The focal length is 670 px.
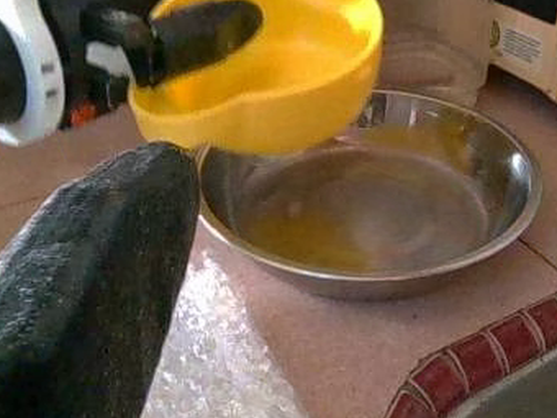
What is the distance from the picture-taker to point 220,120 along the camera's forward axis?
24.9 cm

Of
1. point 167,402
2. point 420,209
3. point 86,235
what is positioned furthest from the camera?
point 420,209

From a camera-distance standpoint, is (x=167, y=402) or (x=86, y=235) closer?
(x=86, y=235)

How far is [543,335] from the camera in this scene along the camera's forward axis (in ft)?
0.864

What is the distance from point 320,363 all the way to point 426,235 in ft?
0.294

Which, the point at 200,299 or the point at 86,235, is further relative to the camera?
the point at 200,299

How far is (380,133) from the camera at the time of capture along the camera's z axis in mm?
367

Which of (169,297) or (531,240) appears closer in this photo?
(169,297)

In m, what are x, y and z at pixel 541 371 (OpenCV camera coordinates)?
(0.106, 0.065, 0.264)

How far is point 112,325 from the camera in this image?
0.234 feet

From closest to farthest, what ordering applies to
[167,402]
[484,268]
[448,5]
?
1. [167,402]
2. [484,268]
3. [448,5]

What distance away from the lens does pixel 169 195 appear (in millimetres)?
90

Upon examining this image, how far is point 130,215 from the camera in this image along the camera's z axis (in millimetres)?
78

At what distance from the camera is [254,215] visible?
1.062ft

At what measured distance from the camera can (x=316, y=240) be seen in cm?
31.0

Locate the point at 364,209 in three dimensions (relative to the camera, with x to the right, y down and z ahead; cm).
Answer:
(4.3, 0.0, 32.9)

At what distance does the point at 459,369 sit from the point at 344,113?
0.356ft

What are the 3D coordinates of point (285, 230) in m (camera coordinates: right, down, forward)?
(0.004, 0.009, 0.315)

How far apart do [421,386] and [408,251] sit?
0.240ft

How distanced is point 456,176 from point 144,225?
0.281 metres

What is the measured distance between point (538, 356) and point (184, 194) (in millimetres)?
211

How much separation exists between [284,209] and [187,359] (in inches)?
4.41

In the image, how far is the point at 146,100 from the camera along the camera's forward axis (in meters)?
0.262
